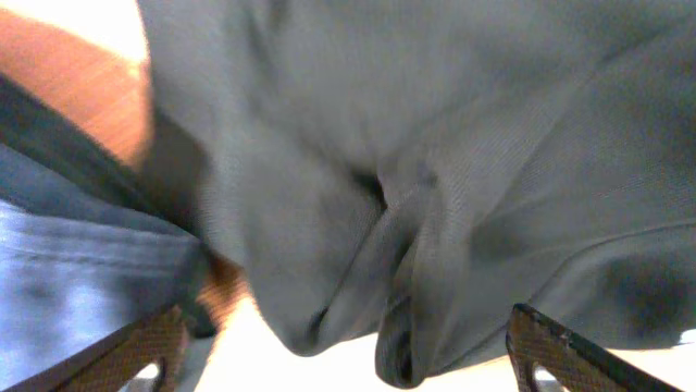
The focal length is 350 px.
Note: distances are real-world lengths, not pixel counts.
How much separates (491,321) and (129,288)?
12.9 centimetres

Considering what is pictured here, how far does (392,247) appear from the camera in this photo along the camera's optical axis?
0.463 feet

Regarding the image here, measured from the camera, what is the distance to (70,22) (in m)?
0.164

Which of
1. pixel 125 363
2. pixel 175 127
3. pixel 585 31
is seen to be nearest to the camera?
pixel 125 363

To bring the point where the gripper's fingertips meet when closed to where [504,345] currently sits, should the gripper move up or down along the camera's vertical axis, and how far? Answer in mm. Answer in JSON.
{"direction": "down", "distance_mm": 26}

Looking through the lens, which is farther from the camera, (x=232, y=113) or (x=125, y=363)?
(x=232, y=113)

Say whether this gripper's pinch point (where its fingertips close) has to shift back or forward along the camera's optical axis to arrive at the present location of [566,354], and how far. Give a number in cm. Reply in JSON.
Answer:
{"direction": "back", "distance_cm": 2.5}

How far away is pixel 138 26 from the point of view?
0.521 ft

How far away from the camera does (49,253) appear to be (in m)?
0.088

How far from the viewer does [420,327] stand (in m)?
0.138

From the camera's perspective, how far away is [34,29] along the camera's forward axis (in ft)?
0.547

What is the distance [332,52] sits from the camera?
147 millimetres

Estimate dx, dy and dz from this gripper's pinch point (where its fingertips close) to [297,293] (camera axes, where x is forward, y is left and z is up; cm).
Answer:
(4.7, 2.0, -0.5)

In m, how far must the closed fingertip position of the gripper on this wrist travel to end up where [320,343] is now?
0.056

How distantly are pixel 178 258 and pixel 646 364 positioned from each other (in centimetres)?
18.2

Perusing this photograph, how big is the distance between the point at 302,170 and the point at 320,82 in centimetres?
3.8

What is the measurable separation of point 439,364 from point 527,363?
0.066m

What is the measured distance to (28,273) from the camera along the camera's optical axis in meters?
0.087

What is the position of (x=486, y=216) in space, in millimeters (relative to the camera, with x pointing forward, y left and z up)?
(138, -54, -8)

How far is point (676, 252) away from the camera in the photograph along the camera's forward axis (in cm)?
13.3

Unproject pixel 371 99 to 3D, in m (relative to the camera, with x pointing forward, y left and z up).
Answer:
(0.146, -0.009, 0.040)

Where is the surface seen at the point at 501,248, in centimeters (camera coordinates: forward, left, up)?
(14.0, -6.1, -2.1)

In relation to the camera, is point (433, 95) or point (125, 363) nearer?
point (125, 363)

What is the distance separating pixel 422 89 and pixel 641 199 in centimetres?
9.4

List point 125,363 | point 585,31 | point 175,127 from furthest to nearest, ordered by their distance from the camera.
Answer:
point 175,127, point 585,31, point 125,363

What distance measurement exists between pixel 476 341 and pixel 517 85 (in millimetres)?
103
